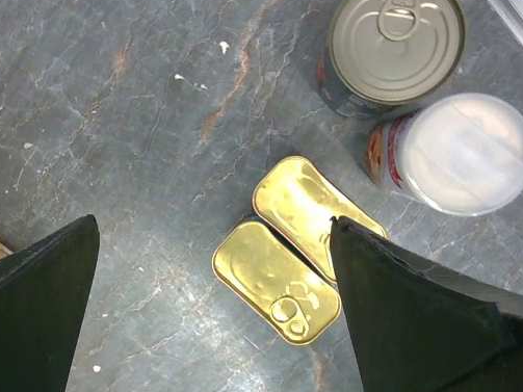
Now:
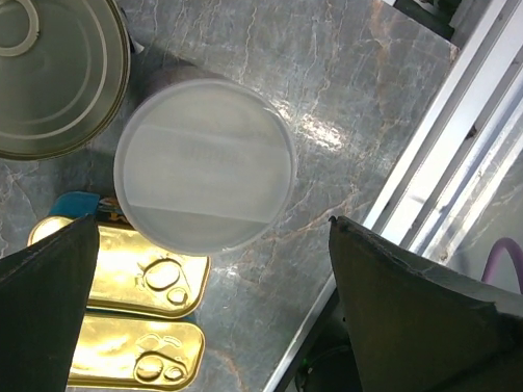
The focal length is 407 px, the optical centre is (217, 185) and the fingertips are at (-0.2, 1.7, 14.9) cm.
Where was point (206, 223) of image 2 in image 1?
[448, 183]
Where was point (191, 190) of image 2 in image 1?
[452, 158]
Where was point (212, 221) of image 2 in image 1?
[452, 185]
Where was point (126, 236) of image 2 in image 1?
[337, 200]
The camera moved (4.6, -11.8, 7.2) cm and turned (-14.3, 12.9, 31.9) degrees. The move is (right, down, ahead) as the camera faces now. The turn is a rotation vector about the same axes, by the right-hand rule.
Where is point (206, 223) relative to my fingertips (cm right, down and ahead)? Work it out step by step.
Same point in image 1: (448, 183)
Lens distortion: small
Corrected for the turn = (448, 183) rotated by (14.3, -12.9, -31.9) degrees = (292, -8)
Shift in y = -8 - 223 = -231 px
Pixels from centre = -8 - 185 = -193 px
Depth = (focal length * move down - pixels from centre * move ahead) / shift = (407 * (-11.8) - (-193) * 7.2) / (-231) = (-4802.6 - (-1389.6)) / (-231) = -3413 / (-231) = 14.8 cm
Right of the camera = (x - centre x) * depth / focal length = (206 - 217) * 14.8 / 407 = -0.4 cm
Down from the camera = (y - centre y) * depth / focal length = (223 - 185) * 14.8 / 407 = 1.4 cm
From the fingertips = (right, down, depth) - fingertips = (-0.4, 1.4, 14.8) - (-0.2, 1.7, 14.9) = (-0.2, -0.3, -0.1) cm
Between the fingers? yes
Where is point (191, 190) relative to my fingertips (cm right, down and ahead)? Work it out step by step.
Same point in image 1: (452, 158)
Lens distortion: small
Corrected for the turn = (452, 158) rotated by (14.3, -12.9, -31.9) degrees = (285, -33)
Shift in y = -33 - 190 = -223 px
Pixels from centre = -33 - 185 = -218 px
Depth = (focal length * move down - pixels from centre * move ahead) / shift = (407 * (-11.8) - (-218) * 7.2) / (-223) = (-4802.6 - (-1569.6)) / (-223) = -3233 / (-223) = 14.5 cm
Right of the camera = (x - centre x) * depth / focal length = (191 - 217) * 14.5 / 407 = -0.9 cm
Down from the camera = (y - centre y) * depth / focal length = (190 - 185) * 14.5 / 407 = 0.2 cm
From the fingertips = (right, down, depth) - fingertips = (-0.9, 0.2, 14.5) - (-0.2, 1.7, 14.9) = (-0.7, -1.5, -0.4) cm
Between the fingers? maybe
